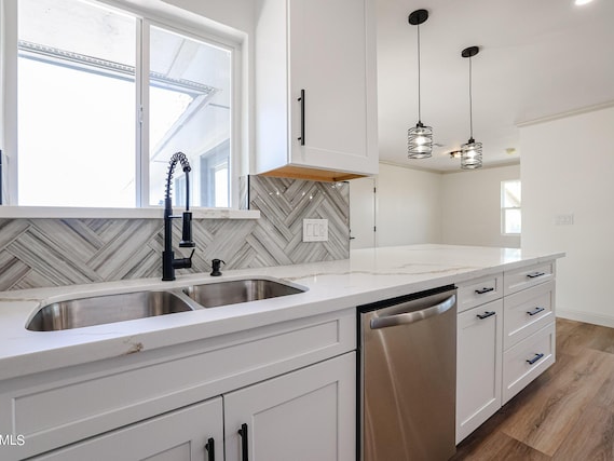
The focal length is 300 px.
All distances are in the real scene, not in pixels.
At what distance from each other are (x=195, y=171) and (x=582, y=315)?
4.39 meters

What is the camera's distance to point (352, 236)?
5734 millimetres

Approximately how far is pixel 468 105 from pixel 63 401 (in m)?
4.08

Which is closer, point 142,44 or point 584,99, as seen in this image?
point 142,44

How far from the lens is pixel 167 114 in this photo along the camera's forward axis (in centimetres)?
142

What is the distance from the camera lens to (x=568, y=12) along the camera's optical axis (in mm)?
1996

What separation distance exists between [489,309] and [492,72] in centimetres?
230

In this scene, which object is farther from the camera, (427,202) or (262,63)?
(427,202)

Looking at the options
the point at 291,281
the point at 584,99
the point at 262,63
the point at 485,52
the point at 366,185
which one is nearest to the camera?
the point at 291,281

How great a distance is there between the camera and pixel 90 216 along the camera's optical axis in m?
1.10

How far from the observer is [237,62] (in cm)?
159

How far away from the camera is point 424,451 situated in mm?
1214

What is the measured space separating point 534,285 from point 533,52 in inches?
72.8

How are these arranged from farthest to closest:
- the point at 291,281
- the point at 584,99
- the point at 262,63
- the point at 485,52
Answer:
the point at 584,99, the point at 485,52, the point at 262,63, the point at 291,281

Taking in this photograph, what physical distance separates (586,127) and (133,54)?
14.6ft

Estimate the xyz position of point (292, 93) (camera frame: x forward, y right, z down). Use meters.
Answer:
(1.27, -0.06, -0.58)

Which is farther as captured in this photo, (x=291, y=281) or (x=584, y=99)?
(x=584, y=99)

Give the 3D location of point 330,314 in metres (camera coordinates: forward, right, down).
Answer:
(0.93, 0.07, 0.26)

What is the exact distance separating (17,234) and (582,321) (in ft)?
16.2

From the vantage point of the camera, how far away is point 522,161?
4.03 metres

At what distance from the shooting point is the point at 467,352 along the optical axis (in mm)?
1421

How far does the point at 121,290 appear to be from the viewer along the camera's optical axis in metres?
1.01

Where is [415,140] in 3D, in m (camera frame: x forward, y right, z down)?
(2.29, 0.81, -0.67)
